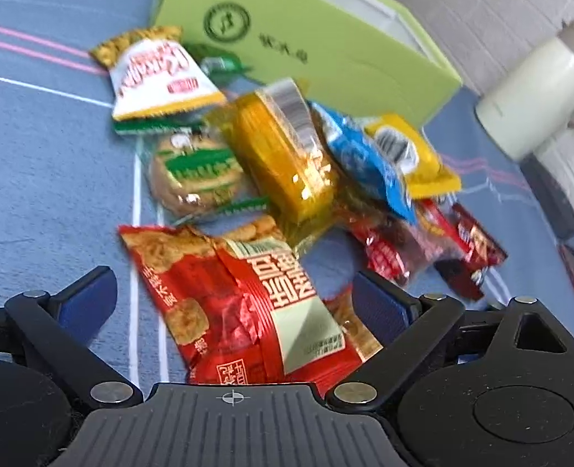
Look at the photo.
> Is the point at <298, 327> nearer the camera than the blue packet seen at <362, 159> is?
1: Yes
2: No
1
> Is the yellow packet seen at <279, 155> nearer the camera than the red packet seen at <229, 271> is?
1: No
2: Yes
1
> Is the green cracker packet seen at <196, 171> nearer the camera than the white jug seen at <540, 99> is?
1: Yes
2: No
1
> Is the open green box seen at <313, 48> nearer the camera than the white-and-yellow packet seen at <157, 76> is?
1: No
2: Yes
1
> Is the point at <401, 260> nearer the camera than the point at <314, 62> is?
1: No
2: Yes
2
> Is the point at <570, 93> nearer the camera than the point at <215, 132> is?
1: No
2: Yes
1
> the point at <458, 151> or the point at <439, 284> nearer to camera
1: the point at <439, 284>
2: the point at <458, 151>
1
